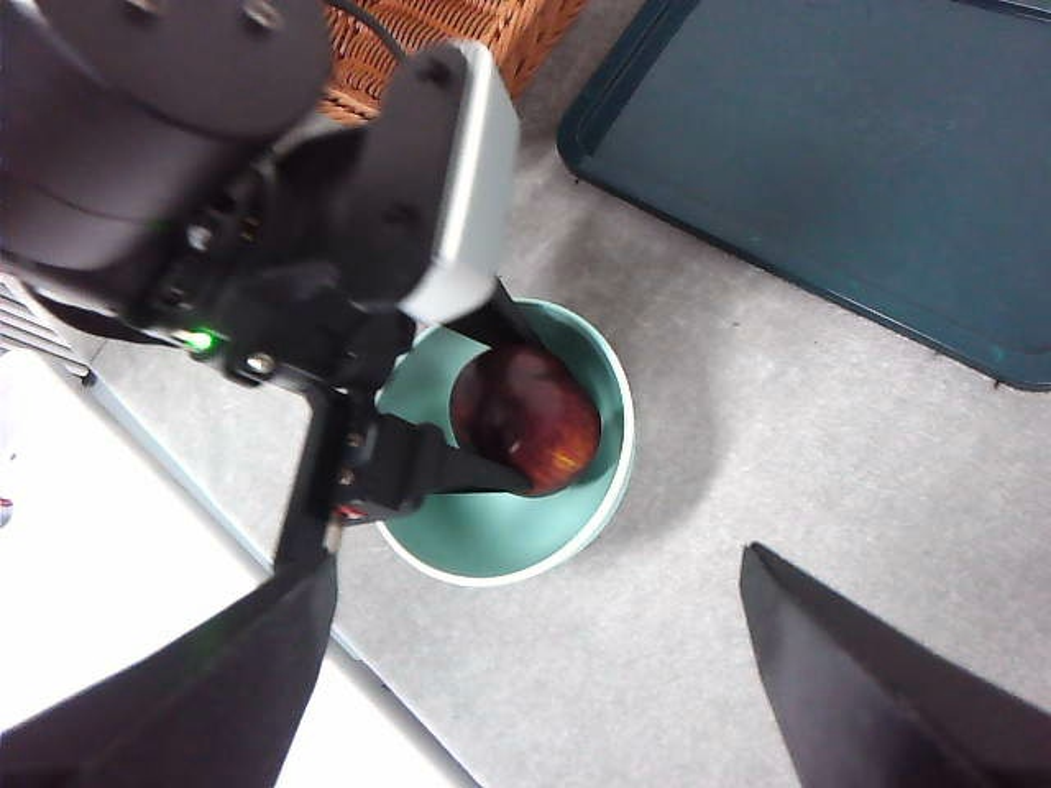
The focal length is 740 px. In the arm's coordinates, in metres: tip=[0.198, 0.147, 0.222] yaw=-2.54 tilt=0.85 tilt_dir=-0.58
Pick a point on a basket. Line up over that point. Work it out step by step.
Basket: pixel (519, 32)
Spot straight below the gripper: (736, 648)
Gap right in the image ≈ -0.064 m
Gap up in the image ≈ 0.277 m
Image right, in the arm's axes = (cos(yaw), sin(yaw)) = (cos(-2.54), sin(-2.54)) = (-0.824, -0.566)
Image up, in the arm's axes = (-sin(yaw), cos(yaw)) = (0.566, -0.824)
Move = gap right × image right + gap up × image up = -0.064 × (-0.824, -0.566) + 0.277 × (0.566, -0.824) = (0.210, -0.192) m
Goal = tip + move = (0.198, 0.147) + (0.210, -0.192) = (0.408, -0.045) m
Length of the move = √(0.210² + (-0.192)²) = 0.285 m
Lined up to begin with (within 0.02 m)? 0.285 ≥ 0.02, so no
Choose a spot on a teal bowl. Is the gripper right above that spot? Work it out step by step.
Teal bowl: pixel (480, 537)
Spot straight below the gripper: (736, 648)
Gap right in the image ≈ -0.099 m
Gap up in the image ≈ 0.044 m
Image right, in the arm's axes = (cos(yaw), sin(yaw)) = (cos(-2.54), sin(-2.54)) = (-0.824, -0.566)
Image up, in the arm's axes = (-sin(yaw), cos(yaw)) = (0.566, -0.824)
Move = gap right × image right + gap up × image up = -0.099 × (-0.824, -0.566) + 0.044 × (0.566, -0.824) = (0.106, 0.020) m
Goal = tip + move = (0.198, 0.147) + (0.106, 0.020) = (0.304, 0.167) m
Length of the move = √(0.106² + 0.020²) = 0.108 m
Lined up (within 0.02 m)? 0.108 ≥ 0.02, so no
